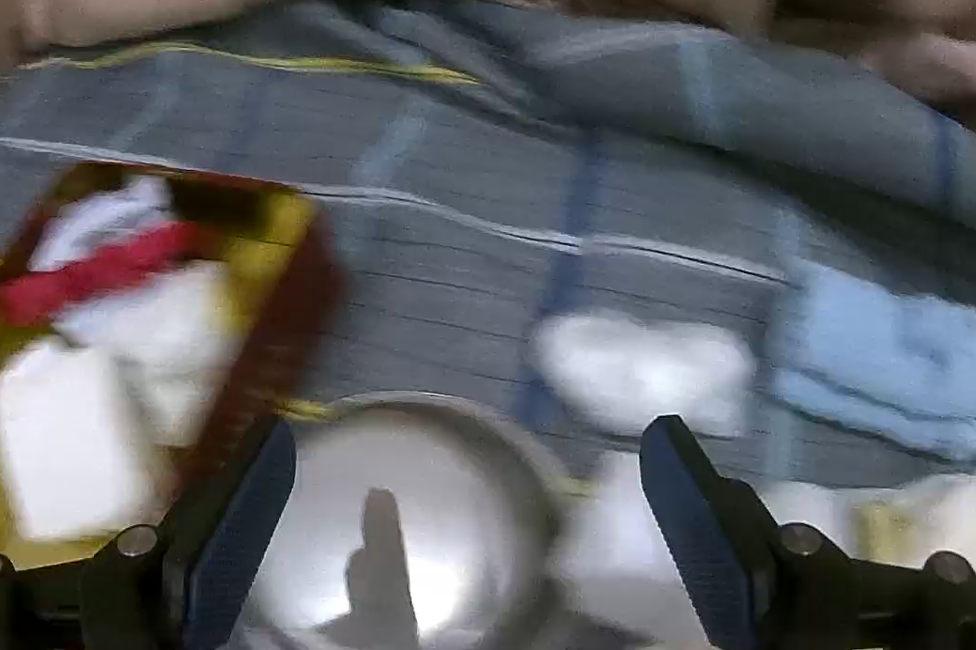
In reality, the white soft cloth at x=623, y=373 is 3.8 cm wide.
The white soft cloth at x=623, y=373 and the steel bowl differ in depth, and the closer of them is the steel bowl.
